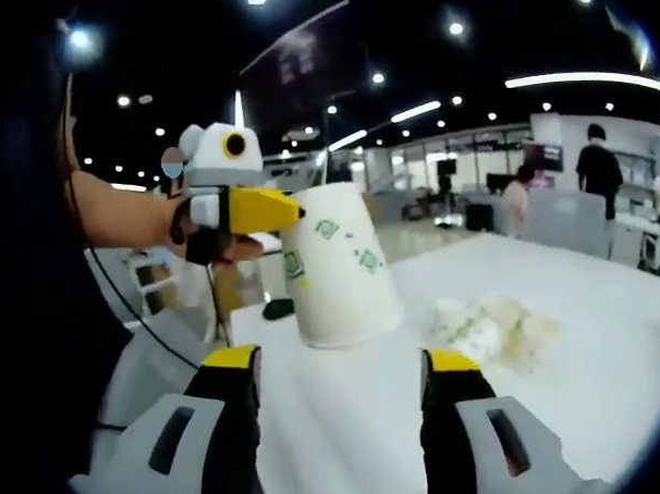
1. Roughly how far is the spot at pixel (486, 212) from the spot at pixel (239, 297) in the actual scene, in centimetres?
around 414.0 cm
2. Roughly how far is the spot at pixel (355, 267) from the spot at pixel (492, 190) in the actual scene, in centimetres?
around 532.8 cm
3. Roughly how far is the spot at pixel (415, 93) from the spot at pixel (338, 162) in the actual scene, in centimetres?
around 300.5 cm
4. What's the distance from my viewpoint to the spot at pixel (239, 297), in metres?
around 1.953 m
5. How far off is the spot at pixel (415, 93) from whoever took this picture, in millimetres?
around 3380 mm
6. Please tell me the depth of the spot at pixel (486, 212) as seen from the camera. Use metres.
around 3.499 m
